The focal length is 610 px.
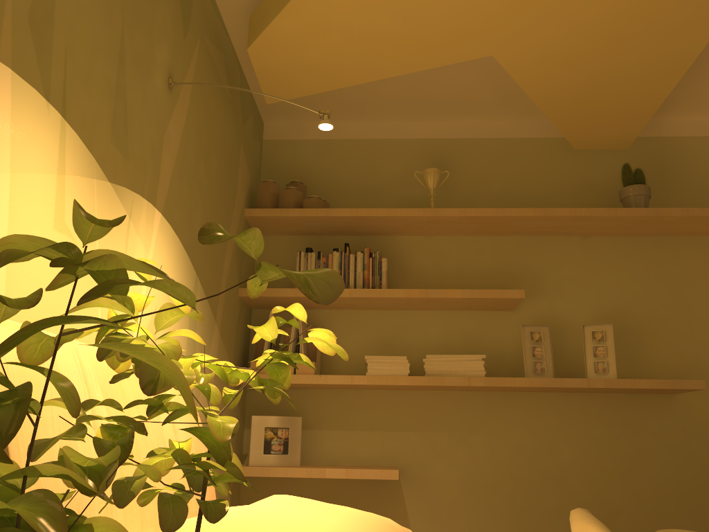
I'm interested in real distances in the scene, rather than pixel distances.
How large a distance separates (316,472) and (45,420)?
1.79 m

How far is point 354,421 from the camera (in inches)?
118

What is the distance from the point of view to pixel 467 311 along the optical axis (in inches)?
123

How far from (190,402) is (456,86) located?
2909 mm

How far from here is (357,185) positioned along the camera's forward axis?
3329mm

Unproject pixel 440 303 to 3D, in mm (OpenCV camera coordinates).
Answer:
(416, 182, 2961)

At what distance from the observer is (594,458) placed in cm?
289

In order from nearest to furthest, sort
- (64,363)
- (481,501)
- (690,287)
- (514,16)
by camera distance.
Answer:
(64,363)
(514,16)
(481,501)
(690,287)

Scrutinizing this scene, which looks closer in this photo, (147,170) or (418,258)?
(147,170)

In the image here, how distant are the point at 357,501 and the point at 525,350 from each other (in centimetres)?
106

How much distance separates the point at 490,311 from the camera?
311 cm

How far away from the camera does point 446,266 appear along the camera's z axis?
10.4 feet

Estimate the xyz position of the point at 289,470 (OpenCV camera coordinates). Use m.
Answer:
(-0.28, 0.89, 2.66)

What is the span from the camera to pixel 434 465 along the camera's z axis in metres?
2.92

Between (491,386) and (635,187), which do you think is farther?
(635,187)

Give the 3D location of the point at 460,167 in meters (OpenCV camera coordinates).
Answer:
(0.57, -0.53, 3.33)

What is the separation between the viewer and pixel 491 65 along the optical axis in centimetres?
288

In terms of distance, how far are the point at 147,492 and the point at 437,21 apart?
1.93 metres

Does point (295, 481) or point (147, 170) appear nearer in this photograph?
point (147, 170)

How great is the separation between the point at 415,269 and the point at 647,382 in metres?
1.19

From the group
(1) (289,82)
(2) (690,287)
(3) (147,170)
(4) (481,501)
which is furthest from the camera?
(2) (690,287)

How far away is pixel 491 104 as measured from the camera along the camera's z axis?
322cm

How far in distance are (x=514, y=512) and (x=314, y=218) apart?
1672 mm
